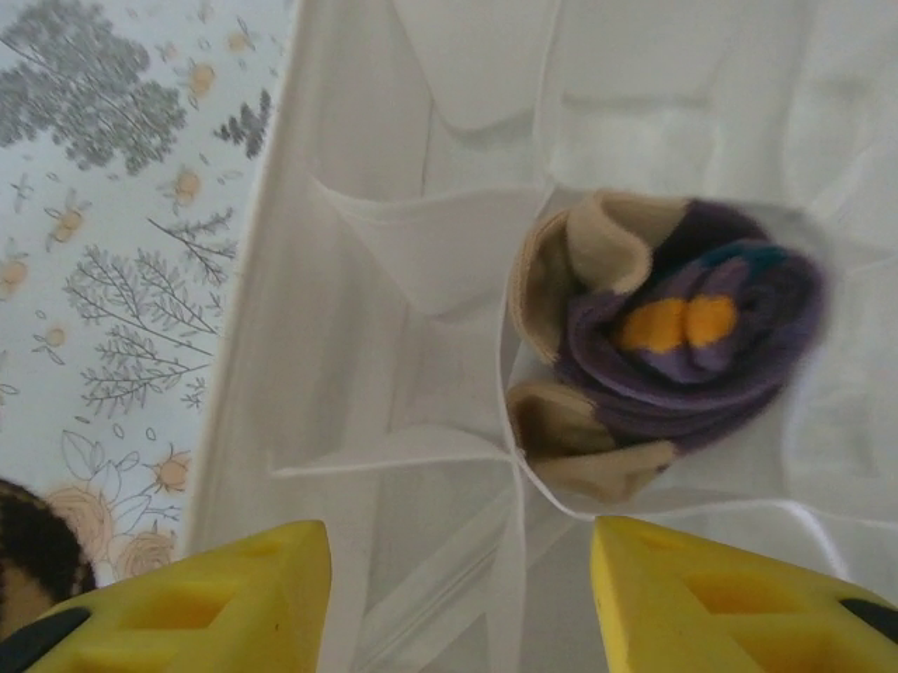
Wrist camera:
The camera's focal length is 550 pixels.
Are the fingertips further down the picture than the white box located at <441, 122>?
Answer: yes
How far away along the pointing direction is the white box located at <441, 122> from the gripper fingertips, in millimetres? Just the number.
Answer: 201
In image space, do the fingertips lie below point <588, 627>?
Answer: no
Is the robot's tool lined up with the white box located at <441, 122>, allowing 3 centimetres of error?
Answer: no
